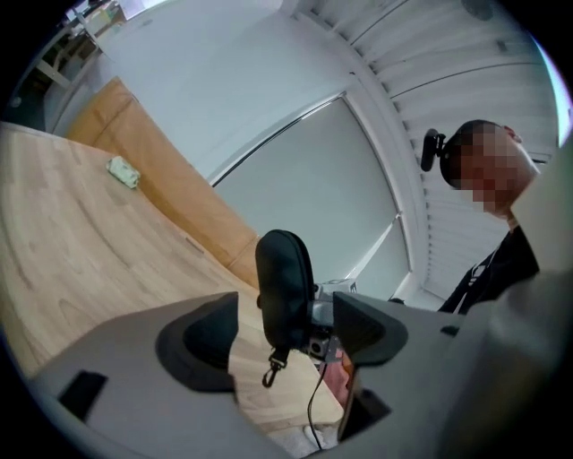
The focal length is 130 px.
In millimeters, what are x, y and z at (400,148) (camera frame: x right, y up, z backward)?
(1365, 956, -1182)

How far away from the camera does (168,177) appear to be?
1.732ft

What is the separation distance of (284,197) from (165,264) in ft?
2.94

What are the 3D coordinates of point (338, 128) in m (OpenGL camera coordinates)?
(0.526, 1.004, -1.127)

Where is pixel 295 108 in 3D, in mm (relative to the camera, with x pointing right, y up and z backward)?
(56, 803, -731)

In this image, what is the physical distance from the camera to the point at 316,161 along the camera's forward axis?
1.11 meters

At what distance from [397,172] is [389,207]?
50.2 cm

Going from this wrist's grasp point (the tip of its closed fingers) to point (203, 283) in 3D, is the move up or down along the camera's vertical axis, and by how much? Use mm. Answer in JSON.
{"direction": "down", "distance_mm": 158}

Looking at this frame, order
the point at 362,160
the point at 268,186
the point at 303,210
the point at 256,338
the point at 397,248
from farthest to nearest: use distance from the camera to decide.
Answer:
1. the point at 397,248
2. the point at 362,160
3. the point at 303,210
4. the point at 268,186
5. the point at 256,338

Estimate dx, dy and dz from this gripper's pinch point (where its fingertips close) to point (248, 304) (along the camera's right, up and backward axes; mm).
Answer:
(-192, -315, -476)

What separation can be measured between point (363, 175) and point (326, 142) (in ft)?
1.92

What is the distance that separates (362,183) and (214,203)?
1468 millimetres

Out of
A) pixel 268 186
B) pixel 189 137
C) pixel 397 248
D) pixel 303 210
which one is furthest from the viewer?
pixel 397 248

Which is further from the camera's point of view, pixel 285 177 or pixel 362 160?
pixel 362 160

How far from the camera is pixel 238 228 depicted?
73.1 centimetres

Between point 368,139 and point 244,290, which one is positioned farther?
point 368,139

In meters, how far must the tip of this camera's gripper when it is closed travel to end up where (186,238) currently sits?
0.69

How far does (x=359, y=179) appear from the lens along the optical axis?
4.395ft

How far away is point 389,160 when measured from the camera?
1.34 m

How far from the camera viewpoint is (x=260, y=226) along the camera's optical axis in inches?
40.92

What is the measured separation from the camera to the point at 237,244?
0.74 metres

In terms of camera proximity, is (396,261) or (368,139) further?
(396,261)

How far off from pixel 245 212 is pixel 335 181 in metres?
0.88

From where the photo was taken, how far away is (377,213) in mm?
1554

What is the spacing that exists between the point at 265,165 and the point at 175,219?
0.71 metres

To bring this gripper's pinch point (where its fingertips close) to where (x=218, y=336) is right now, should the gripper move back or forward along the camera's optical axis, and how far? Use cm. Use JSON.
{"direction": "back", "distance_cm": 5.3}

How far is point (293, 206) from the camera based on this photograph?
43.85 inches
